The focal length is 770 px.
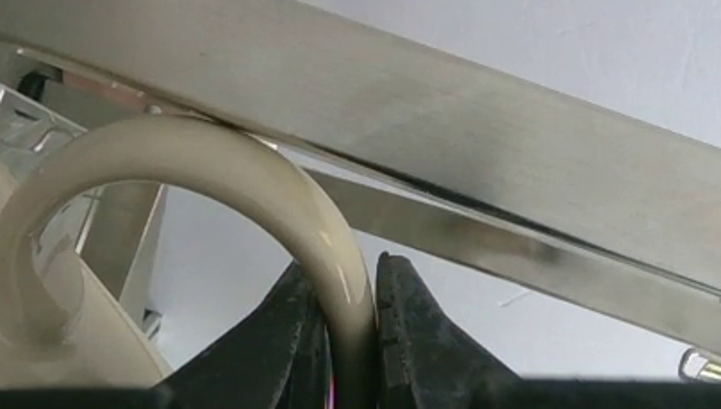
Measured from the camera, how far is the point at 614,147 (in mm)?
106

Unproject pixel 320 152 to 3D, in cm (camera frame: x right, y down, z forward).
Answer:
(-0.6, -0.7, 10.9)

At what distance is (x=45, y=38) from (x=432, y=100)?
0.181 ft

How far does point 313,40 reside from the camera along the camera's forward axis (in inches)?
4.20

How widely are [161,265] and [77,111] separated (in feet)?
1.199

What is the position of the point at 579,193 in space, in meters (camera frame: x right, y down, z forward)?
(0.030, -0.002, 0.105)

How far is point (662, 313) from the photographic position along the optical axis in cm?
29.5

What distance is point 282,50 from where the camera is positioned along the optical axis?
10.7 centimetres

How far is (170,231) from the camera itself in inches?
28.29

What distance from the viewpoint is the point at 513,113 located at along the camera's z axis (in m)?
0.106

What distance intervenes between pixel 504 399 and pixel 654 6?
1.960ft

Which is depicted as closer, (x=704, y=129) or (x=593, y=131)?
(x=593, y=131)

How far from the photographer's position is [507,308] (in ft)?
2.251

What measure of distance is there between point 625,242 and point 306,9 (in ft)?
0.179

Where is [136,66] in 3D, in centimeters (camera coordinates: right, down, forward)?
(-3.1, -1.9, 10.7)

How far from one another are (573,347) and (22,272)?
2.055ft

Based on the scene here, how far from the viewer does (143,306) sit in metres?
0.726

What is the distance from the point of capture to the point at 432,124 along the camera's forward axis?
106mm

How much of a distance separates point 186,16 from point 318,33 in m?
0.019

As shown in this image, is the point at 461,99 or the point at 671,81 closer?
the point at 461,99

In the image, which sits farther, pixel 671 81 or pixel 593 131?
pixel 671 81
